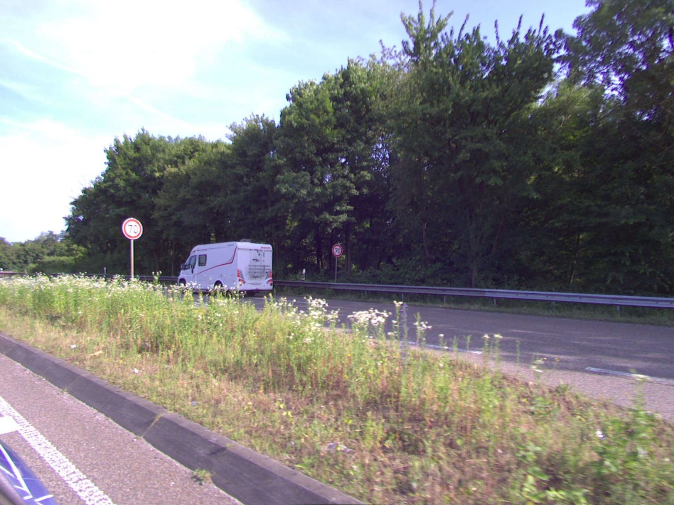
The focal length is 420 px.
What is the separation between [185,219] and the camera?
31.9 metres

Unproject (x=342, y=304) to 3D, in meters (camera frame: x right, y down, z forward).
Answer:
(0.23, 2.08, 17.13)

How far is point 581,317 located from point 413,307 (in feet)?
18.9

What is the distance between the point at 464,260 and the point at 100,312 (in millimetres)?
15053

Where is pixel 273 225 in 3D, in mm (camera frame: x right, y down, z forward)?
(-4456, -1856, 29438)

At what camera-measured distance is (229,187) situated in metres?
29.0

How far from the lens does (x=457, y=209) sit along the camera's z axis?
19.7m

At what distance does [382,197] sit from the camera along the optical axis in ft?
85.7

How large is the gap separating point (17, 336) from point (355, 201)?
67.0 feet

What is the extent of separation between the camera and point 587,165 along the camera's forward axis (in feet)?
69.6

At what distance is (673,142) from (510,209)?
20.0 ft

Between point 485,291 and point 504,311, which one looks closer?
point 504,311

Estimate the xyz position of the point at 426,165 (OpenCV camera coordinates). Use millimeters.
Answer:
(3909, -3734, 18399)

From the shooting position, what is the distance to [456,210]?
64.7 feet

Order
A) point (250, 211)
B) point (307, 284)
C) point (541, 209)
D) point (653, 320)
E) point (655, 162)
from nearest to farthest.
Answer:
1. point (653, 320)
2. point (655, 162)
3. point (307, 284)
4. point (541, 209)
5. point (250, 211)

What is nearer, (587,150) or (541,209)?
(587,150)

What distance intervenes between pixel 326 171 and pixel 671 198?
51.1 ft

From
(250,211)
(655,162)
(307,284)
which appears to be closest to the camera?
(655,162)

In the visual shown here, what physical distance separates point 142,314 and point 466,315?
30.1 ft

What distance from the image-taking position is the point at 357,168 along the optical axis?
28.7 metres

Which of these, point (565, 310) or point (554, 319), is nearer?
point (554, 319)

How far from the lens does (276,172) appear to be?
2492 centimetres

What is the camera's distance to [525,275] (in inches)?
938
